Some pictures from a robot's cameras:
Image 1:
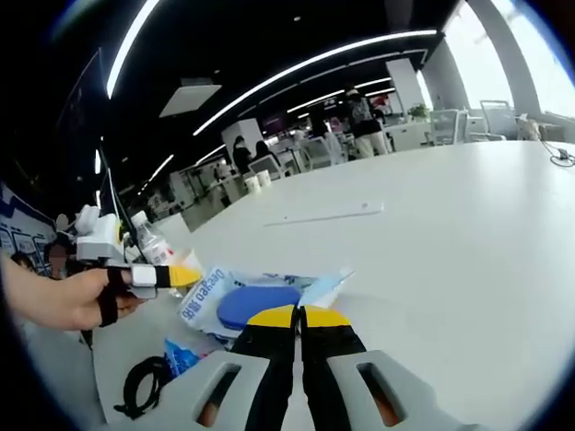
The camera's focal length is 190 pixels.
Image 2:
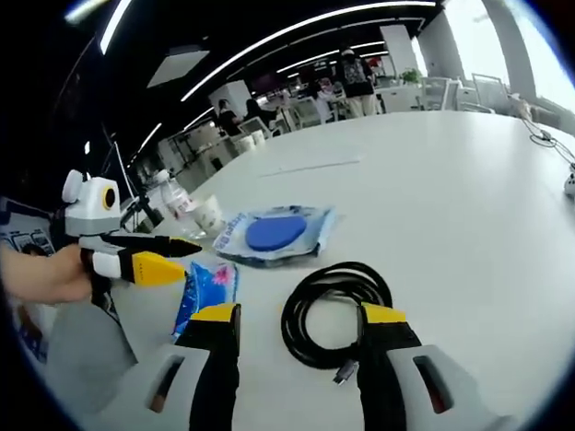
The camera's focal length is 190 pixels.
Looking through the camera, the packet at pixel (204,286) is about 0.255 meters away.
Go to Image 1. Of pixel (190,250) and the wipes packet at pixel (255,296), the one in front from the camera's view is the wipes packet at pixel (255,296).
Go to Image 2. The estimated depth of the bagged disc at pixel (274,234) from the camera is 0.303 meters.
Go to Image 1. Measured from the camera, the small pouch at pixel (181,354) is 0.148 meters away.
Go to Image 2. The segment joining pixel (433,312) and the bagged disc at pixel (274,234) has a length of 0.243 meters.
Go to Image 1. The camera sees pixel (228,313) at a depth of 0.198 meters.
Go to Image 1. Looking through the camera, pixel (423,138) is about 2.245 meters away.
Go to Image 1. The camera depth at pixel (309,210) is 0.487 meters.
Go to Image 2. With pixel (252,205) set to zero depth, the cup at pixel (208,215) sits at -0.088 meters.
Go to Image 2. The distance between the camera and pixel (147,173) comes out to 4.374 meters.
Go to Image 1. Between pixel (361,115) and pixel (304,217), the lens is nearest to pixel (304,217).
